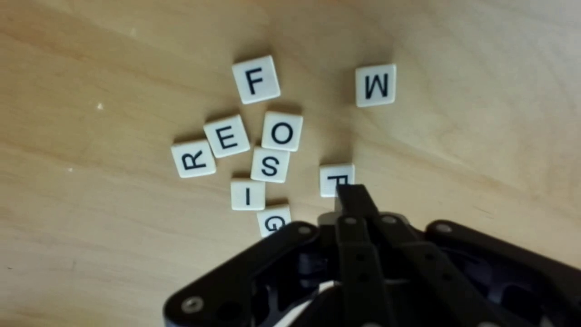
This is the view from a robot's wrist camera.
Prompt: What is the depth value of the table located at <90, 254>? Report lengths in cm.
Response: Depth: 19.6 centimeters.

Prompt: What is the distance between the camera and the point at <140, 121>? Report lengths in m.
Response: Maybe 0.163 meters.

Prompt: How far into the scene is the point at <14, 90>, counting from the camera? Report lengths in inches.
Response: The depth is 6.0 inches.

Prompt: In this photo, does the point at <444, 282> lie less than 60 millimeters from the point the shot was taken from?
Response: No

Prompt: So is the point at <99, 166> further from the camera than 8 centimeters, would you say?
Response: Yes

